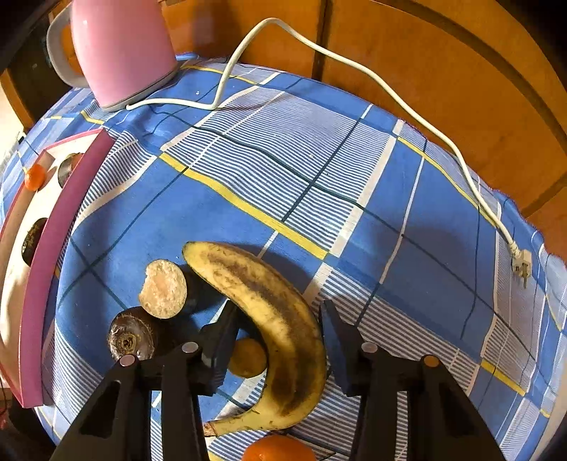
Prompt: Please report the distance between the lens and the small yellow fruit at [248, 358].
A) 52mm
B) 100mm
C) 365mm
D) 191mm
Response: B

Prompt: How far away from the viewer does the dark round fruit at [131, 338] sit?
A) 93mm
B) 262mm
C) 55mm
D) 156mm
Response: A

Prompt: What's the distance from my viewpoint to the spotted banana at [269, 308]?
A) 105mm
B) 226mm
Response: A

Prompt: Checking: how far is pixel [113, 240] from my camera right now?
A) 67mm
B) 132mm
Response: B

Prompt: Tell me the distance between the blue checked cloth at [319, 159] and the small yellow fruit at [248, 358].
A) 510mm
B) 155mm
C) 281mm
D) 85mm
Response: B

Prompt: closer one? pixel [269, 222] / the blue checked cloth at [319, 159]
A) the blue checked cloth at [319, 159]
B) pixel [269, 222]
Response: B

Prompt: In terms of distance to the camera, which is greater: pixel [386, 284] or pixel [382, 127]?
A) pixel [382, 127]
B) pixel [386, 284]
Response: A

